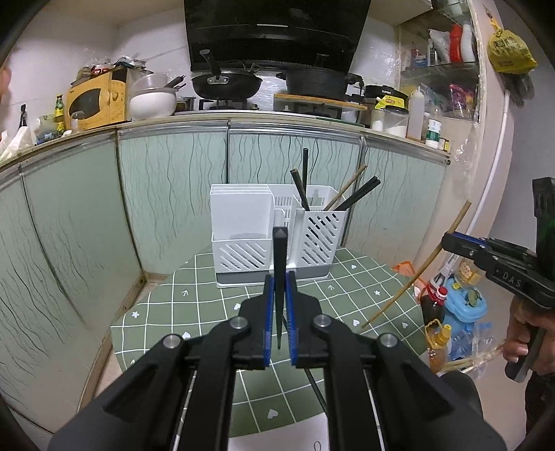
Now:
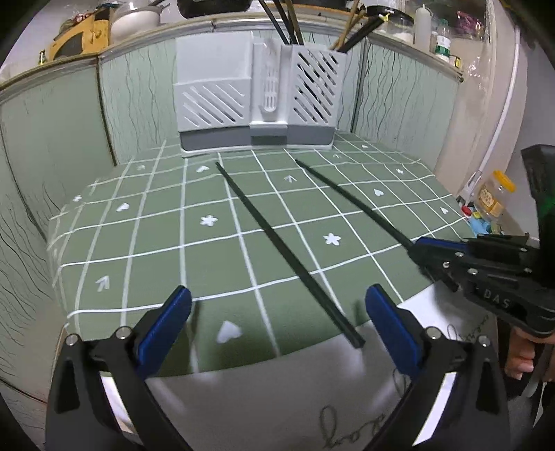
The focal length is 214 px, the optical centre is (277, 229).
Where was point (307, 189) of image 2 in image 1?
hidden
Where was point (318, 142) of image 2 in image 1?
[318, 275]
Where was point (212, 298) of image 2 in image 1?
[262, 400]
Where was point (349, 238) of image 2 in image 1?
hidden
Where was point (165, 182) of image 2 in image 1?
[211, 314]
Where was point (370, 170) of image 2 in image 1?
[354, 299]
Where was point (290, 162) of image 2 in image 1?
hidden
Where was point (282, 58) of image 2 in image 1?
[296, 219]
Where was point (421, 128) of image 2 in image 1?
[409, 216]
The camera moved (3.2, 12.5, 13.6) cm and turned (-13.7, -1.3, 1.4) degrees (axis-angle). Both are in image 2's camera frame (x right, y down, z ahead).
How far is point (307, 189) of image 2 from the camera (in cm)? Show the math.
In image 1: hidden, so can't triangulate
Depth by eye ≈ 22.5 cm
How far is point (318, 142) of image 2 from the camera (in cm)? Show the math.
In image 1: (318, 275)
Lens distortion: too large to triangulate
Depth by eye ≈ 31.2 cm
